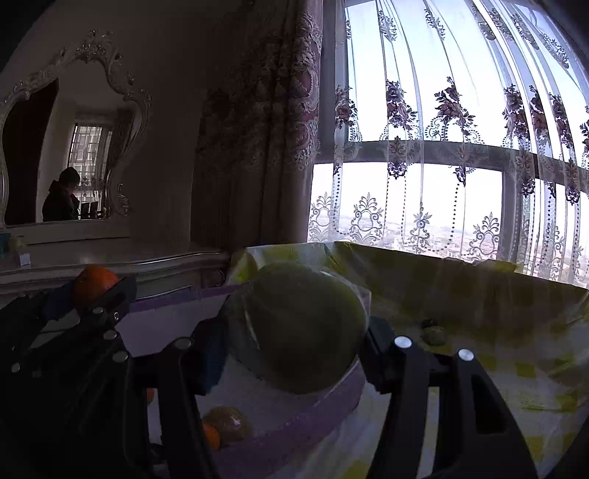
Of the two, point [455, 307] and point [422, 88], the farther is point [422, 88].
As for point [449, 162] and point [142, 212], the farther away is point [142, 212].
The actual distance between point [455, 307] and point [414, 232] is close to 240 millimeters.
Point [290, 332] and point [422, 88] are 782 millimeters apart.
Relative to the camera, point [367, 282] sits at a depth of 567 millimeters.
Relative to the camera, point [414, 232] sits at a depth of 576 millimeters.
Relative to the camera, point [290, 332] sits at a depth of 87 millimeters.
